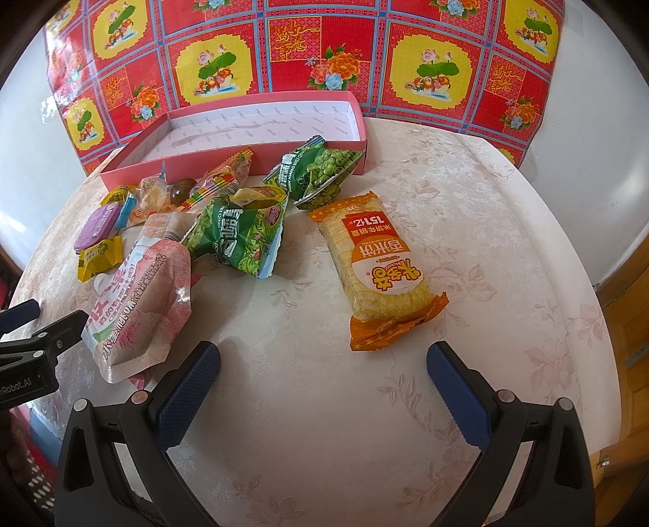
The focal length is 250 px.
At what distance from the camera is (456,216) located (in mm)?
167

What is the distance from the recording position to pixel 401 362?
10.8 centimetres

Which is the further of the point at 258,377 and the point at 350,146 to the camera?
the point at 350,146

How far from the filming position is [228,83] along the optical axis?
24.9cm

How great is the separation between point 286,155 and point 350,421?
0.164 meters

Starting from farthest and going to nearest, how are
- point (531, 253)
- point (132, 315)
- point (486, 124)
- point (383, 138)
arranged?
1. point (486, 124)
2. point (383, 138)
3. point (531, 253)
4. point (132, 315)

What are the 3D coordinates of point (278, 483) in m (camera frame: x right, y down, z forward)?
(-0.020, 0.088, 0.075)

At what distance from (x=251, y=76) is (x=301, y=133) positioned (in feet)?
0.435

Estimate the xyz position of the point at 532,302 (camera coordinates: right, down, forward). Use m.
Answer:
(0.139, 0.021, 0.123)

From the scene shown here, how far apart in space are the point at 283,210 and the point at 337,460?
130mm

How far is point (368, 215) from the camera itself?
0.135 m

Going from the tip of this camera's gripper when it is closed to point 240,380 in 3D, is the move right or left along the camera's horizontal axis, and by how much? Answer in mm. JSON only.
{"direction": "left", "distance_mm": 40}

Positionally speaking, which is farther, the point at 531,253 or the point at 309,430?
the point at 531,253

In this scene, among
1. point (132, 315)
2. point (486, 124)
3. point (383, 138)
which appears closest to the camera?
point (132, 315)

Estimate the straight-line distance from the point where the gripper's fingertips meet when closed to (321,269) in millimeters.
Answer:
39

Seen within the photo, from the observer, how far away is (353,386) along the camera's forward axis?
102 millimetres

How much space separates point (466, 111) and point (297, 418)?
0.409 m

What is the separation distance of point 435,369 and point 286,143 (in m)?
0.176

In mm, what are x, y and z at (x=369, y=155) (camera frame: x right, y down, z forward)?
(43, -112, 219)

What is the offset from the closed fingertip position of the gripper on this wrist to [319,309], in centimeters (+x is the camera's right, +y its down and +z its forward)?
(-0.4, -1.7, -0.5)

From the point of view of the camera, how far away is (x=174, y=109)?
10.49 inches

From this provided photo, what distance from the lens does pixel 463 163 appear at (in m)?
0.216

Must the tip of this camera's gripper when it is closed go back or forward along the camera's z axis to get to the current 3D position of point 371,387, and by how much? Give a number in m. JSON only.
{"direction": "back", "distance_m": 0.028}

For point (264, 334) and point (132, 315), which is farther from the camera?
point (264, 334)

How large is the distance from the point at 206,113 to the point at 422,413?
410 mm

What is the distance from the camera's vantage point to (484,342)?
111 mm

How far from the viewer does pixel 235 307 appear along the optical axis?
0.123m
